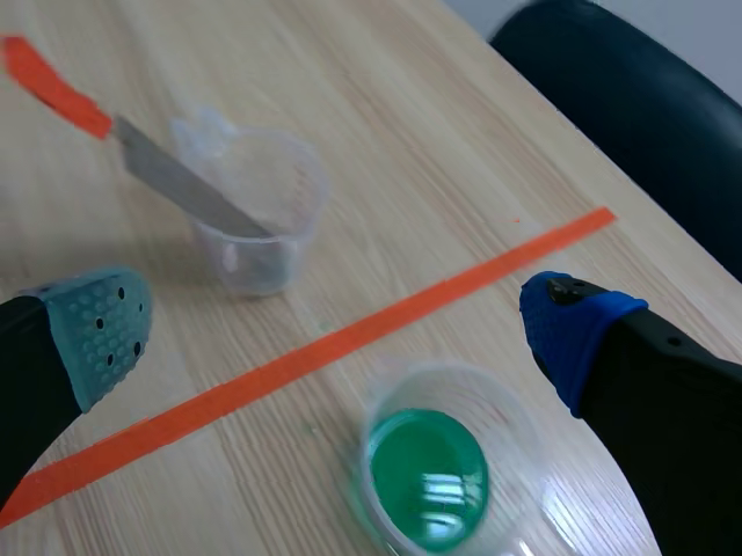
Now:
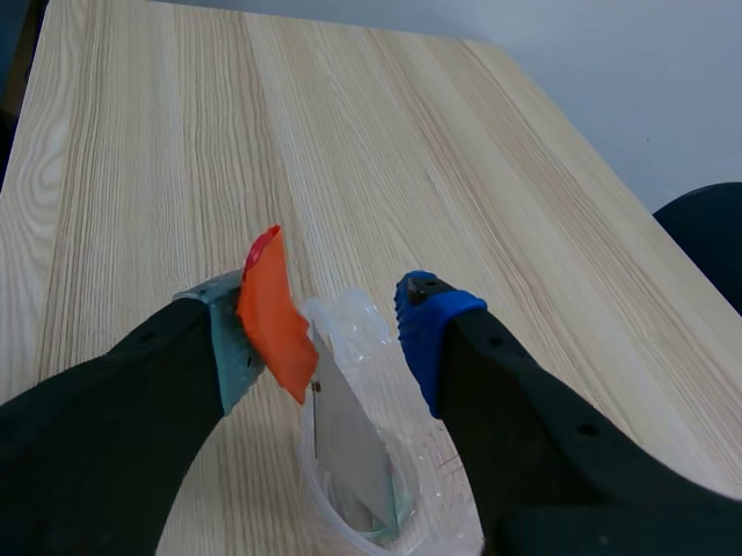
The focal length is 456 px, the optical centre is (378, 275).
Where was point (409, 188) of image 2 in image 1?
[264, 50]
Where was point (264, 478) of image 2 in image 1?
[184, 266]
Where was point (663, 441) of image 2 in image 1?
[485, 196]
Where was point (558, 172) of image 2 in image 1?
[399, 14]
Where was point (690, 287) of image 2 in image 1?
[514, 89]
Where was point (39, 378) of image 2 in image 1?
out of view
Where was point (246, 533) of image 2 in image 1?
[178, 297]
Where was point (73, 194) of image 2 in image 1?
out of view
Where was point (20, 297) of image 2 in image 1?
out of view
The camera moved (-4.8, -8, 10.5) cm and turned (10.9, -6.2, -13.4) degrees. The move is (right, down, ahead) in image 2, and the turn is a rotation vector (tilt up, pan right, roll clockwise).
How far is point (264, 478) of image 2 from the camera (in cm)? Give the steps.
In image 1: (184, 266)
Lens distortion: small
With the camera's turn undone = (184, 266) rotated by (-10.9, 6.2, 13.4) degrees = (236, 313)
Parallax in y = 313 − 478 = -165 px
Pixels from centre = 313 − 275 = 38 px
Depth = (focal length × move down − pixels from centre × move ahead) ÷ parallax = (456 × (-8) − 38 × 10.5) ÷ (-165) = (-3648 − 399) ÷ (-165) = -4047 ÷ (-165) = 24.5 cm
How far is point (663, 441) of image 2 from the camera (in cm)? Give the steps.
In image 1: (485, 196)
Lens distortion: small
With the camera's turn undone = (485, 196) rotated by (-10.9, 6.2, 13.4) degrees = (543, 315)
Parallax in y = 315 − 441 = -126 px
Pixels from centre = 315 − 275 = 40 px
Depth = (focal length × move down − pixels from centre × move ahead) ÷ parallax = (456 × (-8) − 40 × 10.5) ÷ (-126) = (-3648 − 420) ÷ (-126) = -4068 ÷ (-126) = 32.3 cm
